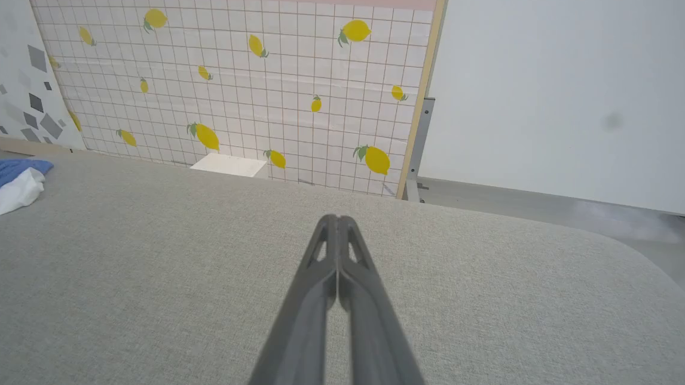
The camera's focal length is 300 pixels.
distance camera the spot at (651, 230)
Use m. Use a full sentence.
The z-distance from the camera to the spot at (651, 230) is 1.092 metres.

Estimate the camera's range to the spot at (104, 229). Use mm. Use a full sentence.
The distance from the camera to the spot at (104, 229) is 328 millimetres.

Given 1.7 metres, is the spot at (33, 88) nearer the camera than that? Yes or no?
yes

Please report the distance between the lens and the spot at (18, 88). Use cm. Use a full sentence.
The spot at (18, 88) sits 102.3 centimetres from the camera.

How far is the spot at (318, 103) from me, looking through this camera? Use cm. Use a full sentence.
From the lens, the spot at (318, 103) is about 87.9 centimetres away.

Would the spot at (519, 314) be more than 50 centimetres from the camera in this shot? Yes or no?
no

